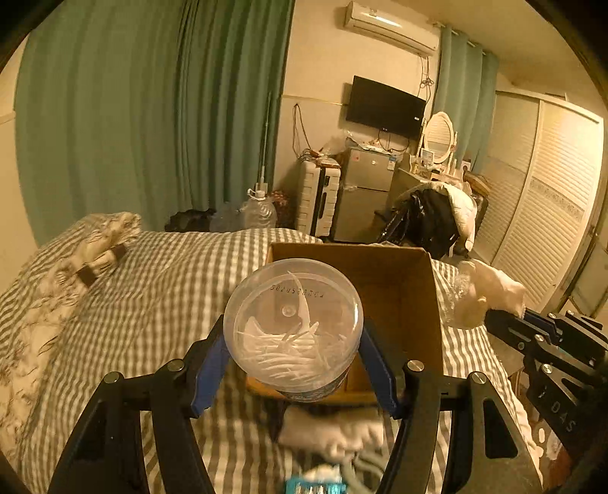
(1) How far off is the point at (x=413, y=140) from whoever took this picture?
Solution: 1.79 meters
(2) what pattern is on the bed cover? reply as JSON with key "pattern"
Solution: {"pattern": "checked"}
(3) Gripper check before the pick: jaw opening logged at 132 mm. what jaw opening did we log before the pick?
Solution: The jaw opening was logged at 132 mm.
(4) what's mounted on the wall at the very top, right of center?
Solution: a white air conditioner
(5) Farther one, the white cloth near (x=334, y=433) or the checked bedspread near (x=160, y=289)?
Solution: The checked bedspread
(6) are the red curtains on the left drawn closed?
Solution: The curtains on the left are green, not red, and they look drawn closed.
